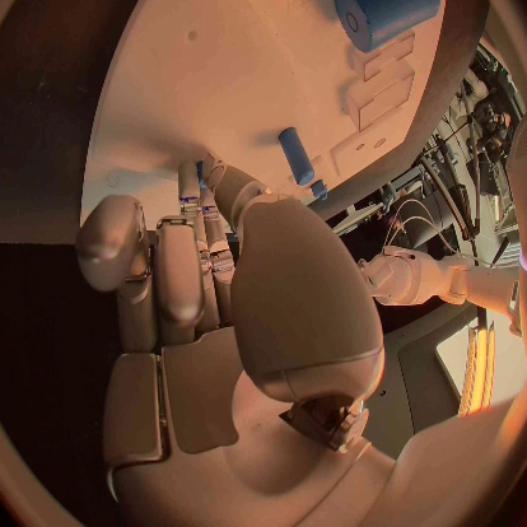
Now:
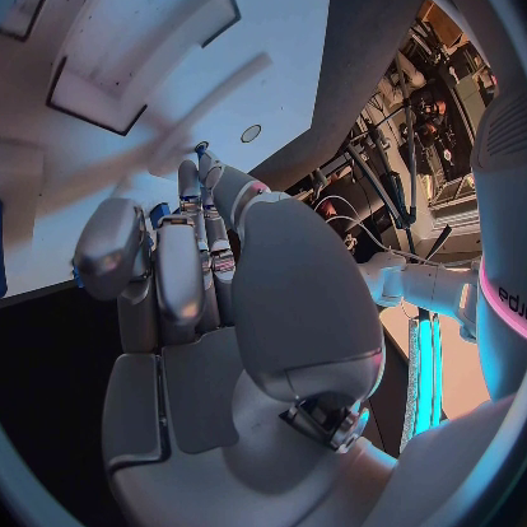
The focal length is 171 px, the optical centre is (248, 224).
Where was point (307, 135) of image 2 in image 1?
[397, 149]
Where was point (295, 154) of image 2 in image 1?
[388, 162]
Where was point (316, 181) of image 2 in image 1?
[386, 195]
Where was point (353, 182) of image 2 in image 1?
[423, 197]
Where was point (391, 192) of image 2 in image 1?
[459, 204]
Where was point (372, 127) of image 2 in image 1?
[441, 142]
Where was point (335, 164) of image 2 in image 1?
[406, 178]
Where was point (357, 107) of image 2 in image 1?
[432, 127]
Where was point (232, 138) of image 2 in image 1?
[371, 144]
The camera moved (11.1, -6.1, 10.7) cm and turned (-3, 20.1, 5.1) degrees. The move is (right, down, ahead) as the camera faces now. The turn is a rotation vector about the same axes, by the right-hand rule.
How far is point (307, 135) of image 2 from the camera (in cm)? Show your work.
Same point in image 1: (397, 149)
Lens distortion: too large to triangulate
Depth by eye: about 26.7 cm
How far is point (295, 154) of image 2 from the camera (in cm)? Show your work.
Same point in image 1: (388, 162)
Lens distortion: too large to triangulate
Depth by eye: about 32.7 cm
